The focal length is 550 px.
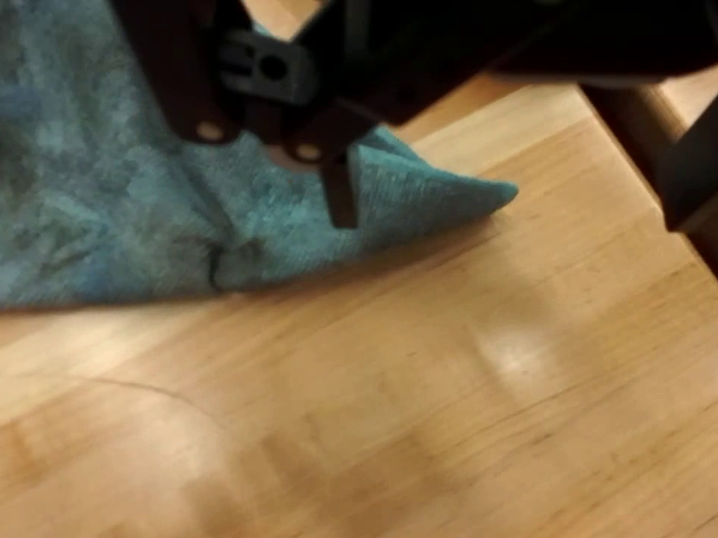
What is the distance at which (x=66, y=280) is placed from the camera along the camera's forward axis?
0.20 meters

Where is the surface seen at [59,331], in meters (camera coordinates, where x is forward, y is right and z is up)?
(0.199, -0.105, -0.022)

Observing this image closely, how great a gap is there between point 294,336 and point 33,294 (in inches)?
3.59

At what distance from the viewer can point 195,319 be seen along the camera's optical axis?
0.656ft

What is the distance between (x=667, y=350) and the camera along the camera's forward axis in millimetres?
197

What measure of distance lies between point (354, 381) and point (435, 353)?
31mm

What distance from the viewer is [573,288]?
20.1cm

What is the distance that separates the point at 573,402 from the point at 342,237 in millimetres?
102

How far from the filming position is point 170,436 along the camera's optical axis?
0.628 feet

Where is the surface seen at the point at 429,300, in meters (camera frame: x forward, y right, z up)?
(0.200, 0.026, -0.012)

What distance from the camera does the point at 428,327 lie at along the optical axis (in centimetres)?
19.9

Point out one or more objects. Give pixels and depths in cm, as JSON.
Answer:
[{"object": "teal mottled cloth", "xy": [58, 193], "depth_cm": 20.8}]

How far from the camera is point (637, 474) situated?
188 mm

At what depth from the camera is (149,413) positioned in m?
0.19

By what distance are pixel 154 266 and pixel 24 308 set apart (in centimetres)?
4.9
